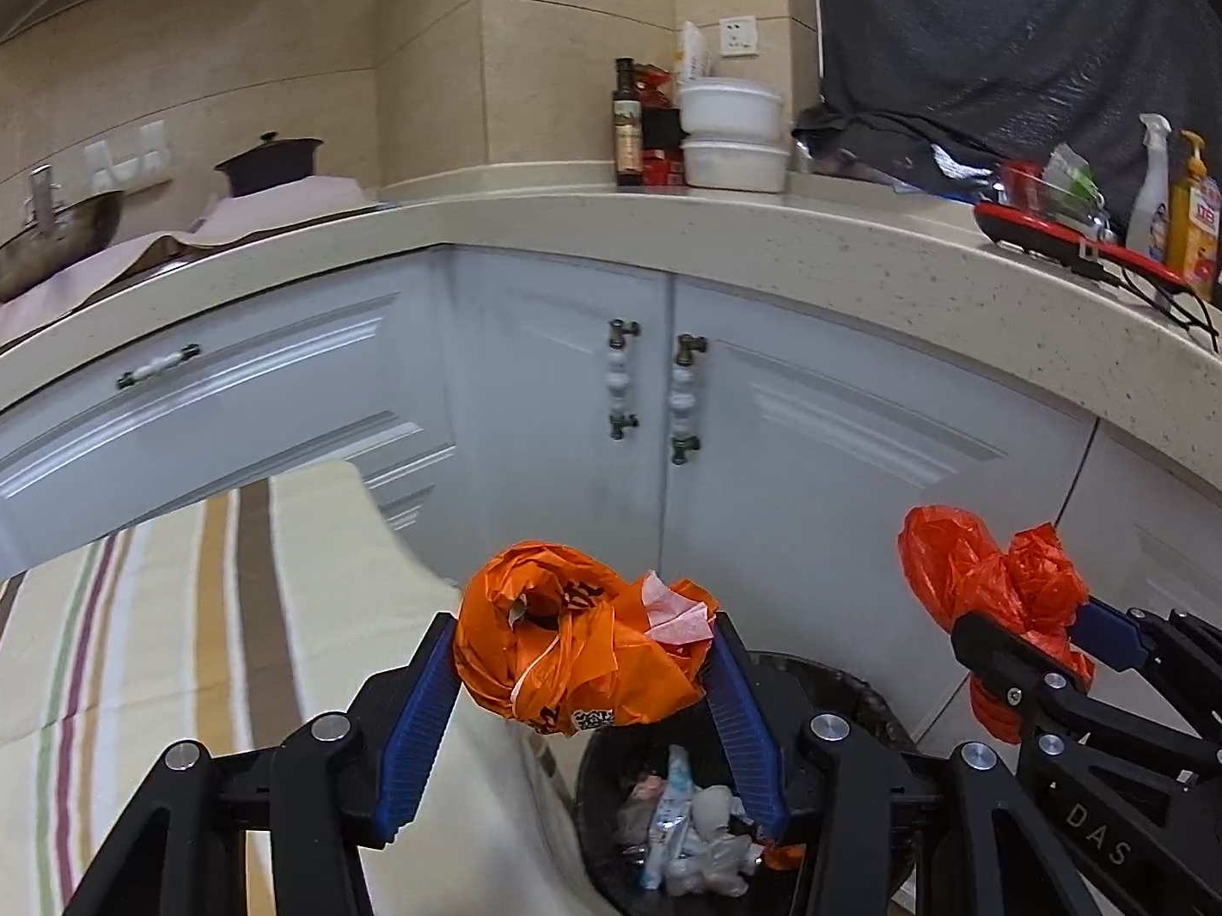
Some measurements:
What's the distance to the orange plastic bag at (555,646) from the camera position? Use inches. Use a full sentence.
The orange plastic bag at (555,646) lies at roughly 4.2 in from the camera.

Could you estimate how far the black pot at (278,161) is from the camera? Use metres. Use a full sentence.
The z-distance from the camera to the black pot at (278,161) is 0.629 m.

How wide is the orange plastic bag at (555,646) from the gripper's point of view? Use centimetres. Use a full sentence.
The width across the orange plastic bag at (555,646) works out to 5.3 cm.

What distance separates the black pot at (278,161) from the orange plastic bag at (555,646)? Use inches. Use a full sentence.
The orange plastic bag at (555,646) lies at a distance from the black pot at (278,161) of about 36.1 in.

